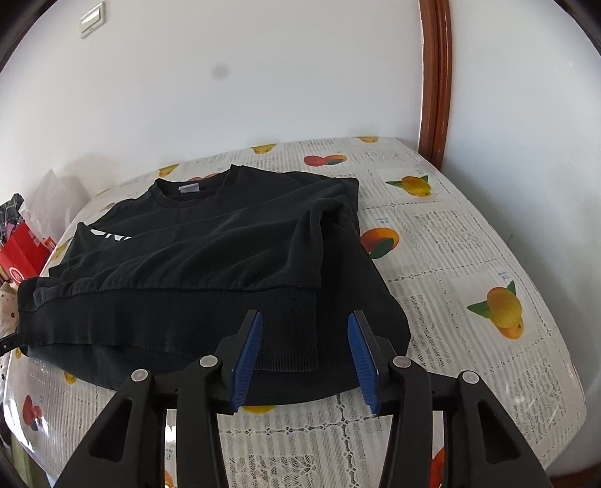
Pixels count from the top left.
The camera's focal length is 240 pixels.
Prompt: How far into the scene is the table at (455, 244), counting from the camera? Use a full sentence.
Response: In camera coordinates, the table at (455, 244) has a depth of 0.251m.

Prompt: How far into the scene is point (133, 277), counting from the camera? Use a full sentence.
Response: In camera coordinates, point (133, 277) has a depth of 0.180m.

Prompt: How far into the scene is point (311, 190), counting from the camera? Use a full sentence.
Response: In camera coordinates, point (311, 190) has a depth of 0.305m.

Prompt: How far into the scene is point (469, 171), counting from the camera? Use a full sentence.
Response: In camera coordinates, point (469, 171) has a depth of 0.428m.

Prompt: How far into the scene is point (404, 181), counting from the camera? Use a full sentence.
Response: In camera coordinates, point (404, 181) has a depth of 0.363m.

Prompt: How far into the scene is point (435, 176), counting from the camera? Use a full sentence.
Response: In camera coordinates, point (435, 176) has a depth of 0.371m.

